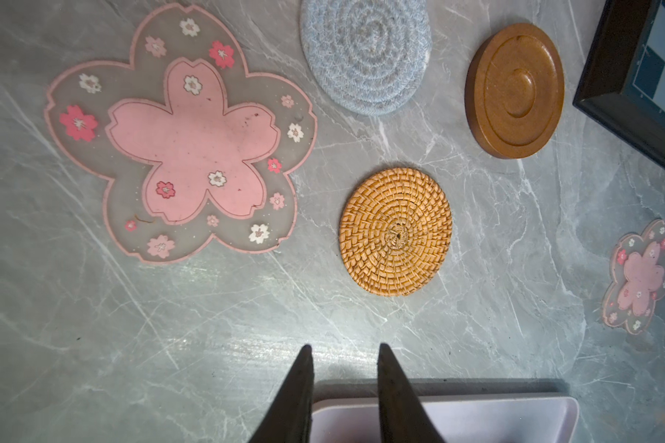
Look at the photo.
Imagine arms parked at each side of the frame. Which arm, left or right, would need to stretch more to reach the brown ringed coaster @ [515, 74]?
left

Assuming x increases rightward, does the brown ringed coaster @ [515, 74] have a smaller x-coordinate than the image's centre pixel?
no

